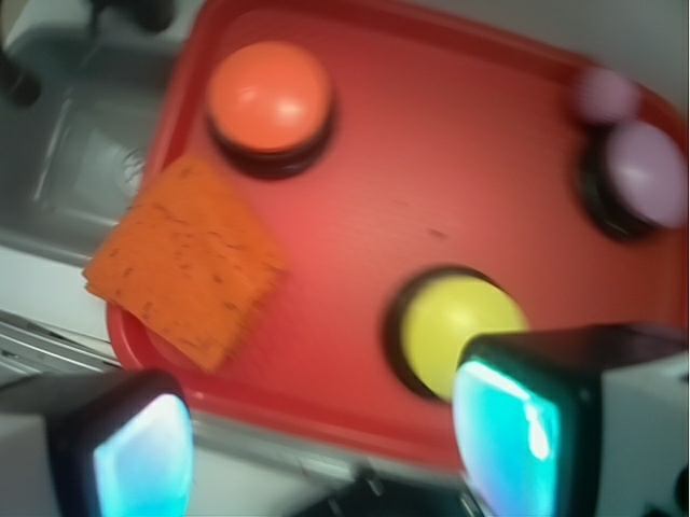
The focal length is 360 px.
Camera-to-spot at (303, 133) range in meters?
Answer: 0.212
Quick one: depth of the spot at (677, 242) in meters?
Answer: 0.243
what depth is the spot at (581, 58) at
(Unit: meters)
Answer: 0.244
Depth reading at the spot at (483, 255) in meters?
Answer: 0.236
Estimate the camera's range to the spot at (505, 183). (Unit: meters)
Answer: 0.242
